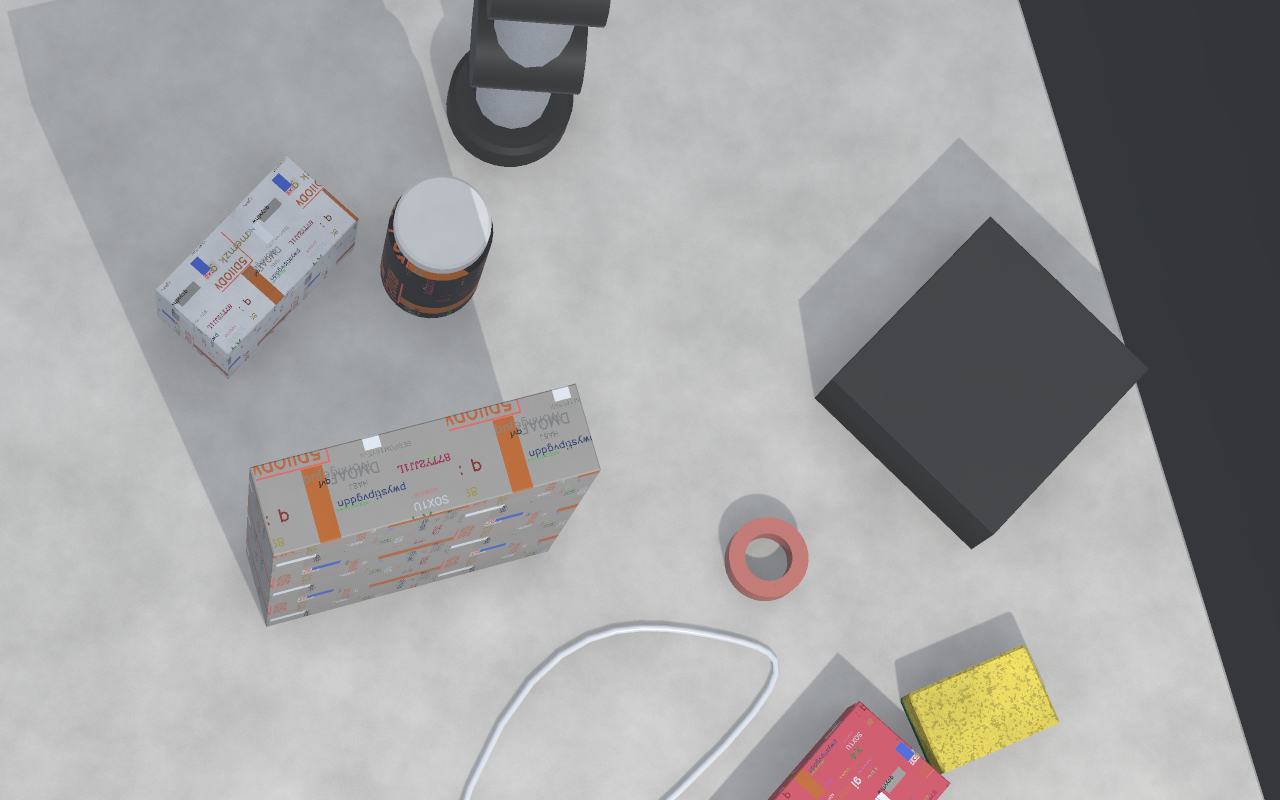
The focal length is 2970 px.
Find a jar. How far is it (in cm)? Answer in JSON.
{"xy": [436, 246], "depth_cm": 188.0}
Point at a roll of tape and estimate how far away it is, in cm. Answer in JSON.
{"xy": [788, 544], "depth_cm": 198.1}
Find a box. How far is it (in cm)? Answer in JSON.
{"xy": [256, 266], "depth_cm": 191.6}
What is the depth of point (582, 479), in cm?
171.3
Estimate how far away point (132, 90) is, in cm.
200.5
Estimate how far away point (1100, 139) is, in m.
2.38
